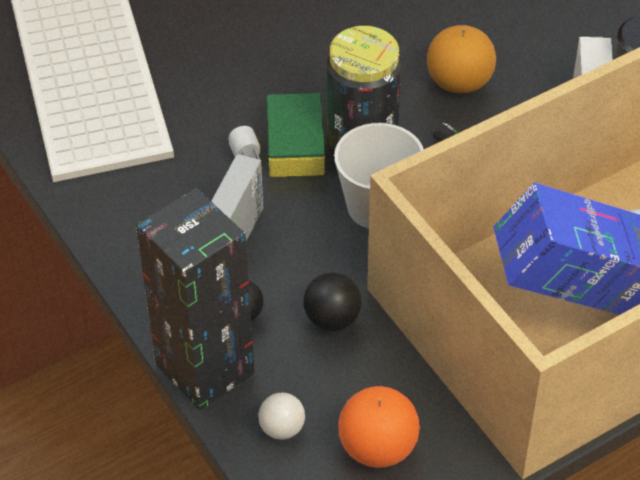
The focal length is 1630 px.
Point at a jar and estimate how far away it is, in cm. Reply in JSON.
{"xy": [361, 81], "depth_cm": 163.1}
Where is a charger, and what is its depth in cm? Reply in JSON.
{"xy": [244, 142], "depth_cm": 171.4}
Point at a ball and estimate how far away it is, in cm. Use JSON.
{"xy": [281, 416], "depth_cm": 148.7}
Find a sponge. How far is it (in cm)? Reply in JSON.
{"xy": [295, 135], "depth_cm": 171.6}
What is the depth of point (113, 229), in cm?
168.2
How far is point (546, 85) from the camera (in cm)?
181.1
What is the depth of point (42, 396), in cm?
266.0
